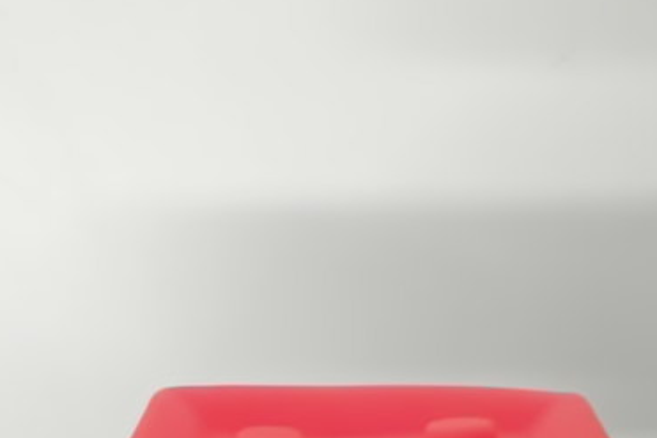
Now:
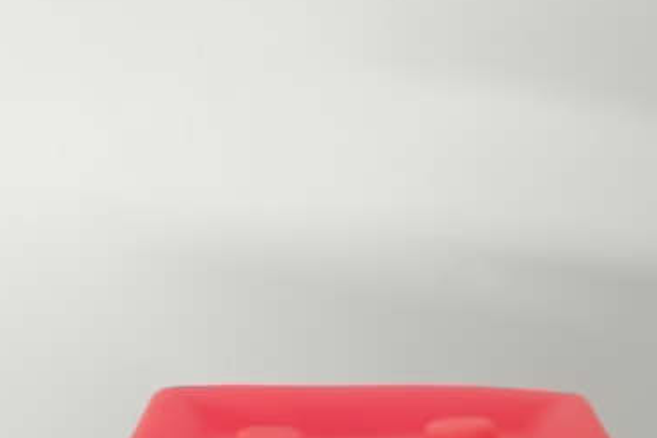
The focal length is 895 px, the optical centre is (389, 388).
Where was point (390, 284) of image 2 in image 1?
[507, 79]
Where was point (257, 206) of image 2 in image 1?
[368, 23]
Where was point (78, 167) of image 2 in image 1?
[193, 17]
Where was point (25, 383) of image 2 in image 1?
[172, 247]
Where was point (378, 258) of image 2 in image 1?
[492, 54]
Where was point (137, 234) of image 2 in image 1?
[257, 75]
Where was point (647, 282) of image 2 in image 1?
out of view
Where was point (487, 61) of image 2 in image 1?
out of view
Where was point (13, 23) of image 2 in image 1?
out of view
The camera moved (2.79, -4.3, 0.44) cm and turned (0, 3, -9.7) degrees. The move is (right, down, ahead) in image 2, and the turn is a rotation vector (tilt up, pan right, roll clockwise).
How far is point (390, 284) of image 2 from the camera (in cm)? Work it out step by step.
Same point in image 1: (507, 79)
Lens distortion: small
Corrected for the turn = (507, 79) rotated by (0, -3, 9.7) degrees = (510, 101)
Shift in y = 101 - 284 = -183 px
Pixels from centre = 101 - 388 = -287 px
Depth = (focal length · move down - pixels from centre · move ahead) / shift = (895 · (-4.3) - (-287) · 0.44) / (-183) = (-3848.5 - (-126.28)) / (-183) = -3722.22 / (-183) = 20.3 cm
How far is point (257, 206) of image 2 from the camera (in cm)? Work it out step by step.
Same point in image 1: (368, 23)
Lens distortion: small
Corrected for the turn = (368, 23) rotated by (0, -3, 9.7) degrees = (383, 20)
Shift in y = 20 - 206 = -186 px
Pixels from centre = 20 - 388 = -368 px
Depth = (focal length · move down - pixels from centre · move ahead) / shift = (895 · (-4.3) - (-368) · 0.44) / (-186) = (-3848.5 - (-161.92)) / (-186) = -3686.58 / (-186) = 19.8 cm
